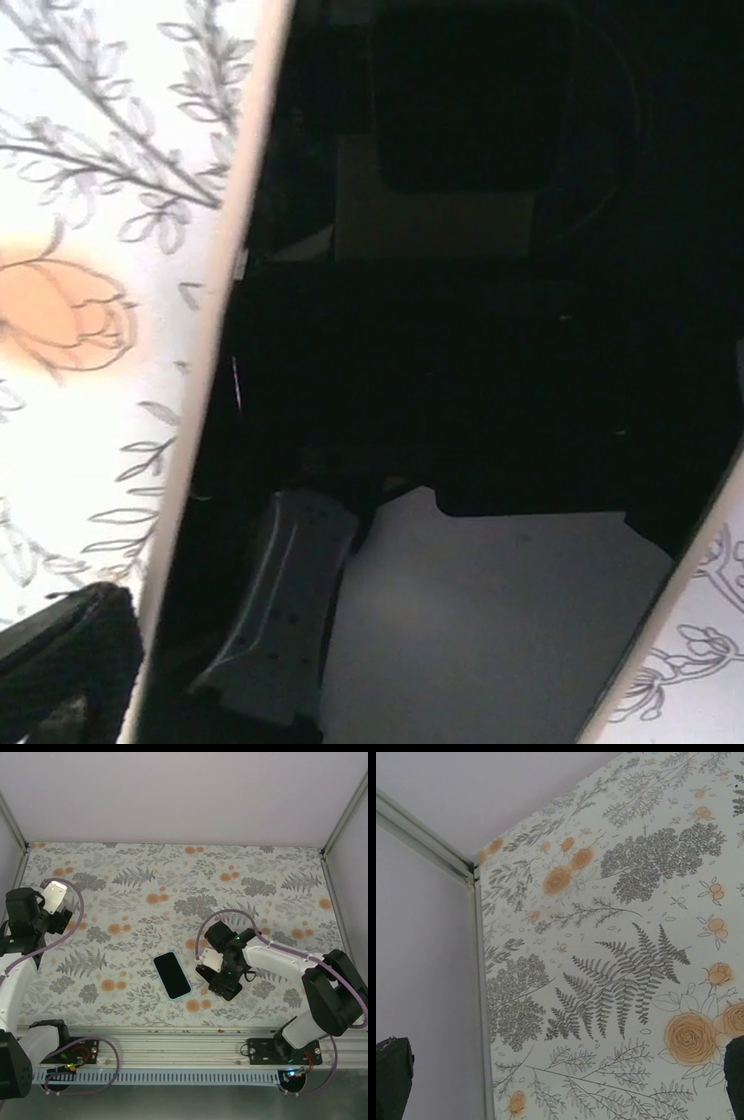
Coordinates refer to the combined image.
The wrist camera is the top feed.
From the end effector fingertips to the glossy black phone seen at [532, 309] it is 45 millimetres.
